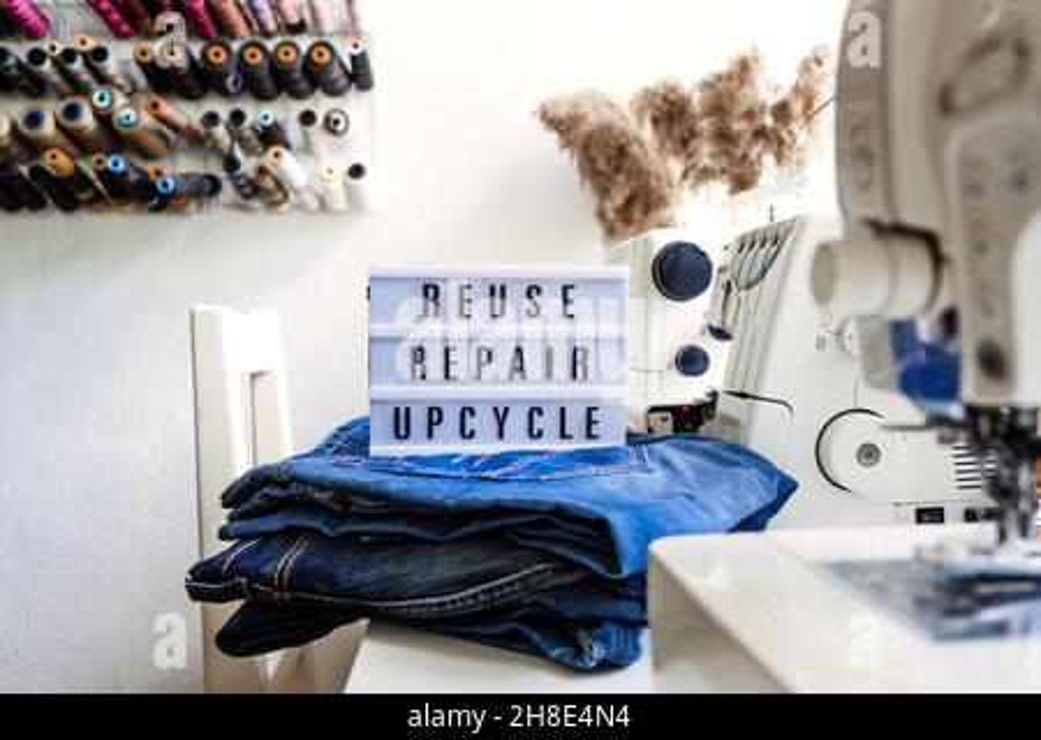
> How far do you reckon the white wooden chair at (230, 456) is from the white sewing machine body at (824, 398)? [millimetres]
500 millimetres
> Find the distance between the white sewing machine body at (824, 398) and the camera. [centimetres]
117.1 centimetres
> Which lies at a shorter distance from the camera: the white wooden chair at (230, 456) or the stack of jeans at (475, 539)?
the stack of jeans
